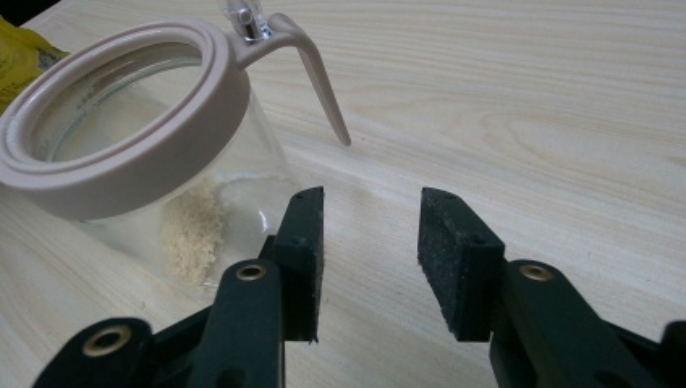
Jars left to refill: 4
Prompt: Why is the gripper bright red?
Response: It isn't red; it's black.

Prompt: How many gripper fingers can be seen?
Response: Two gripper fingers can be seen.

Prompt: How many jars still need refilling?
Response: 4 jars

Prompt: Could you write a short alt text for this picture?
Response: A black two-fingered gripper reaches over a pale wood-grain surface beside a clear container with a beige rim.

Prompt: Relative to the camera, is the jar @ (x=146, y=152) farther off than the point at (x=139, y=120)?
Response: Nope

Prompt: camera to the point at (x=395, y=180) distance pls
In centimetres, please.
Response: 18.3cm

